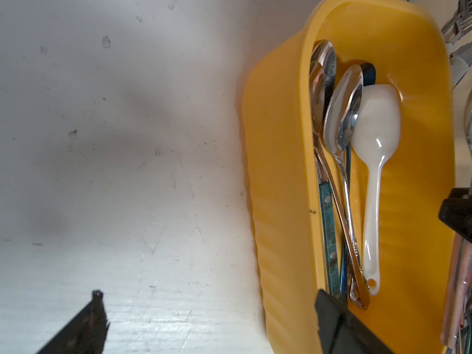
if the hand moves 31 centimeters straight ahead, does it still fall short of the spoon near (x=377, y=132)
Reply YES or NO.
NO
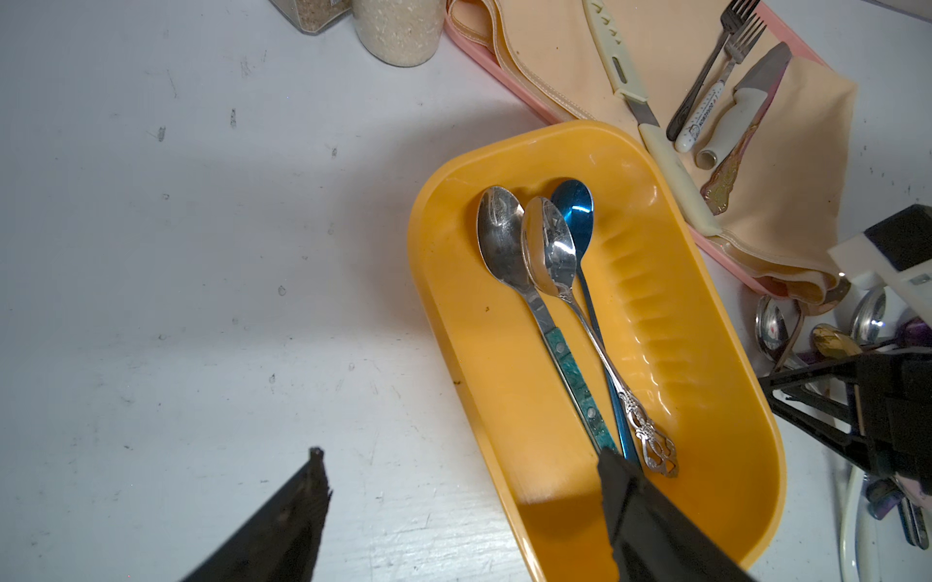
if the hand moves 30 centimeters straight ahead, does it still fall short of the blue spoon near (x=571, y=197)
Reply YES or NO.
NO
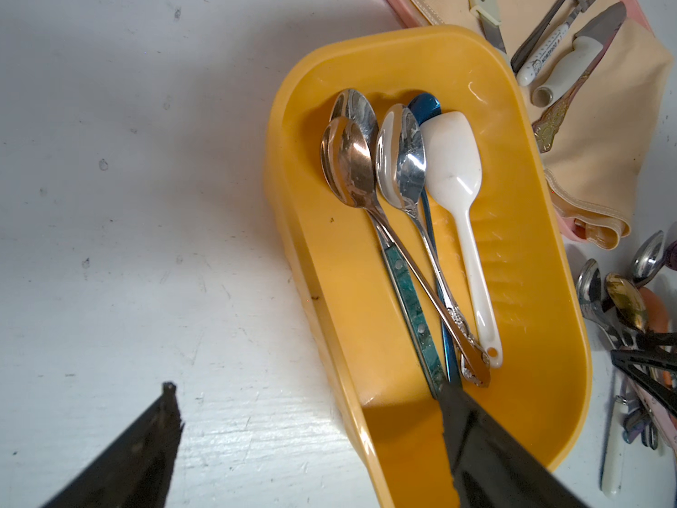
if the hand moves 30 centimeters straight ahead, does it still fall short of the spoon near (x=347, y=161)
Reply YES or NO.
NO
